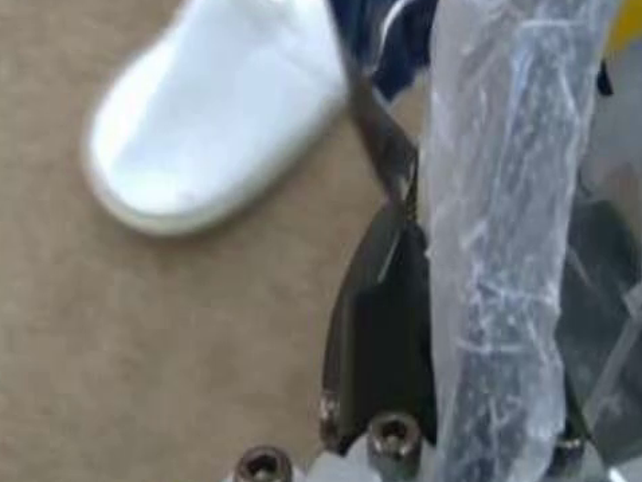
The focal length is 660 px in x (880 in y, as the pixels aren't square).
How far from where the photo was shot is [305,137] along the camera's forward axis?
0.41 m

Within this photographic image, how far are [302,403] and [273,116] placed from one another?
0.426ft

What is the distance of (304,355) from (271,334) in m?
0.02

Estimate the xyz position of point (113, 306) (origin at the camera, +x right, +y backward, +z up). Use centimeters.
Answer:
(-12.1, -39.4, -2.9)

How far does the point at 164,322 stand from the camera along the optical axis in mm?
389

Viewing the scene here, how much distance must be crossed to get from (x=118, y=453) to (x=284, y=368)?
97 millimetres

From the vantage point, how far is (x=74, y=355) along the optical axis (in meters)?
0.39

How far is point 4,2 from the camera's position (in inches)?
18.38

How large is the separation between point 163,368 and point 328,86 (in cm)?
16.0

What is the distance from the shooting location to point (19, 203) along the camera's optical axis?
0.42 m

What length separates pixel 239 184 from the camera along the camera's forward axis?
0.39m

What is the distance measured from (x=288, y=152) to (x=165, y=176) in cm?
7.3

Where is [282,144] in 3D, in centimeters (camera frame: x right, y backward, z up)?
(-2.2, -40.0, 4.3)

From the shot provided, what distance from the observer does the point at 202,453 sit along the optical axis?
36.4cm

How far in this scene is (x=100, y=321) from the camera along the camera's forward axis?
0.39 m

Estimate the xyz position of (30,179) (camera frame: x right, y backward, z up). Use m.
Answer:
(-0.180, -0.423, 0.028)

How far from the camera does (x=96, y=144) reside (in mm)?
393

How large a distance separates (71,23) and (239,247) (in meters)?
0.17
